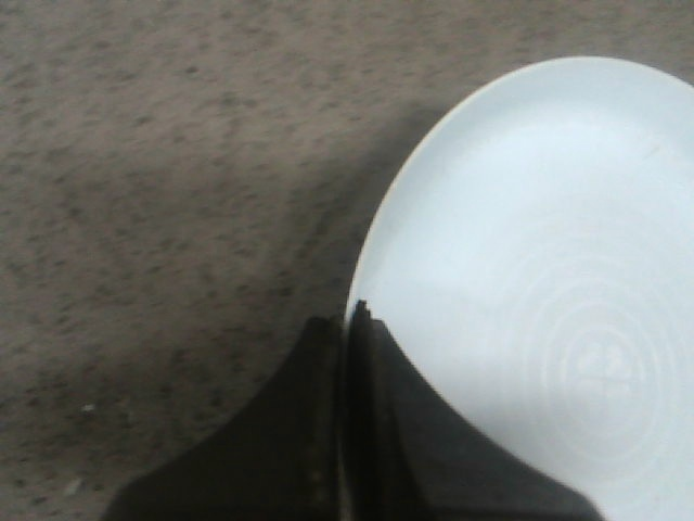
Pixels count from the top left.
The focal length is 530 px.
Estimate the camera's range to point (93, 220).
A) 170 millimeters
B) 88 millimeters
A) 170 millimeters

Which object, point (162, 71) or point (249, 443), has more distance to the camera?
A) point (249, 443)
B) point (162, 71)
B) point (162, 71)

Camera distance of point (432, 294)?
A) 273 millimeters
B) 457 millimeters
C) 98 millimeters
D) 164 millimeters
D) 164 millimeters

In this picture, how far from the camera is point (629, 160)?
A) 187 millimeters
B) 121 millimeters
A) 187 millimeters

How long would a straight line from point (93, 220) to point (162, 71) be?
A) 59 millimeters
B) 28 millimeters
A) 59 millimeters

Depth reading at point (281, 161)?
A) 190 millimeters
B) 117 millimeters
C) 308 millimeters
A) 190 millimeters

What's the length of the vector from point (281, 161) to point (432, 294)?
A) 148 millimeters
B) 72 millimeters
B) 72 millimeters

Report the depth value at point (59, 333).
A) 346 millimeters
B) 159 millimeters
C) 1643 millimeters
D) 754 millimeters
B) 159 millimeters

